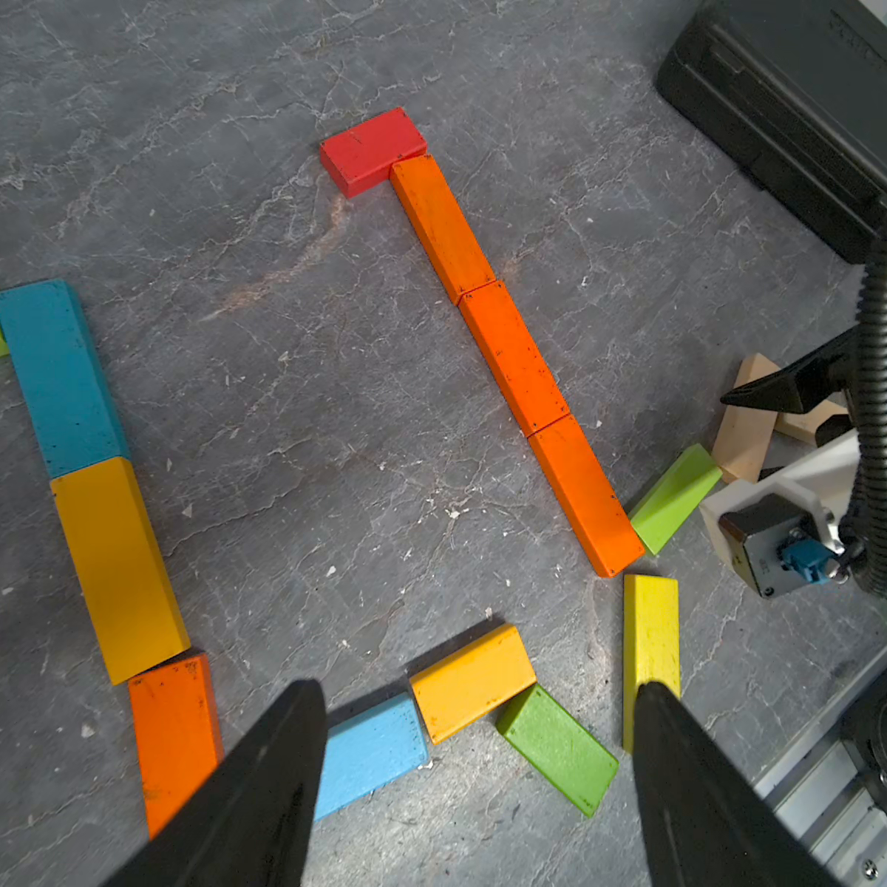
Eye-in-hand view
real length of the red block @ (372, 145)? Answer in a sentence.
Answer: The true length of the red block @ (372, 145), not its pixel size, is 6.3 centimetres.
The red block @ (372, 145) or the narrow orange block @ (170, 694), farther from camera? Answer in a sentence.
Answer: For the red block @ (372, 145) versus the narrow orange block @ (170, 694), the deeper object is the red block.
